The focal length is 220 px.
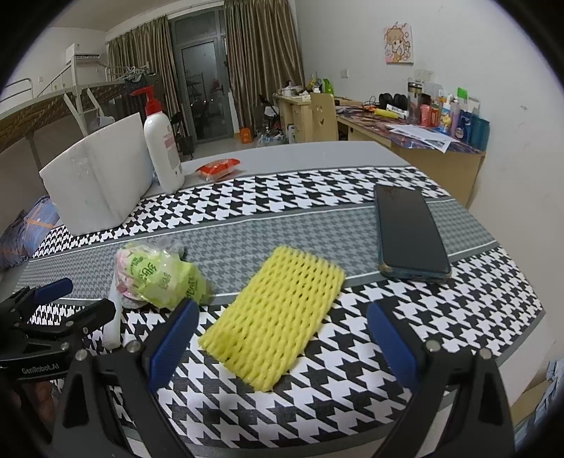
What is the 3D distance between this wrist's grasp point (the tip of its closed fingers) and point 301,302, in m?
0.027

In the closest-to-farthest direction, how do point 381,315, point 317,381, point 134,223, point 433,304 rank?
point 381,315
point 317,381
point 433,304
point 134,223

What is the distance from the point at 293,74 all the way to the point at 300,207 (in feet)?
12.089

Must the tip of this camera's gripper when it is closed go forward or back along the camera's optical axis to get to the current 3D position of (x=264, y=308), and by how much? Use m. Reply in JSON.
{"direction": "forward", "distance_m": 0.020}

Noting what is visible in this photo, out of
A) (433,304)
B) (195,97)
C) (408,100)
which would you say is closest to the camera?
(433,304)

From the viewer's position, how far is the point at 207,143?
3.465 m

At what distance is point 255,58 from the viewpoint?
2.546 m

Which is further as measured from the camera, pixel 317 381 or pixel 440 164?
pixel 440 164

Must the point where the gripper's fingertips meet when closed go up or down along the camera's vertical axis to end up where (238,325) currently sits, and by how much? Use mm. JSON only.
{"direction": "down", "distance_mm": 22}

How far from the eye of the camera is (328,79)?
2.001 meters

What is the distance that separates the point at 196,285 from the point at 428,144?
2.351 ft

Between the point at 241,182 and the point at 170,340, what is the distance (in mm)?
298

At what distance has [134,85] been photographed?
67.80 inches

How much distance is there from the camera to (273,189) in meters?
0.312

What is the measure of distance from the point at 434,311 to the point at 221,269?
198mm

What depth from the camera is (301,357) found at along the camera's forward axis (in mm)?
132

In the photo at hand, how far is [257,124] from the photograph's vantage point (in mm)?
3034

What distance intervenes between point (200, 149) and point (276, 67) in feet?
6.224

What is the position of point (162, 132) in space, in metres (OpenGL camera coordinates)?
(-0.193, 0.174, -0.277)

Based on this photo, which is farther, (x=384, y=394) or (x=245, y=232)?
(x=245, y=232)

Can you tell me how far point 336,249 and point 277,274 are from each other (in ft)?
0.229

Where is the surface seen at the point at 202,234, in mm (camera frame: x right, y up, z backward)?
(-95, 6, -244)

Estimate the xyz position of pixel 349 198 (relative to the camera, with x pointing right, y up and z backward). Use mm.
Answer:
(91, 55, -277)

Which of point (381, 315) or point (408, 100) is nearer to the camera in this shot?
point (381, 315)

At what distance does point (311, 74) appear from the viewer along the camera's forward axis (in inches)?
97.05

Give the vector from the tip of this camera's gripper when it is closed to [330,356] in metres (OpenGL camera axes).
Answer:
(0.032, -0.043, -0.001)

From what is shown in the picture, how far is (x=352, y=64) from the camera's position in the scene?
1.386 meters
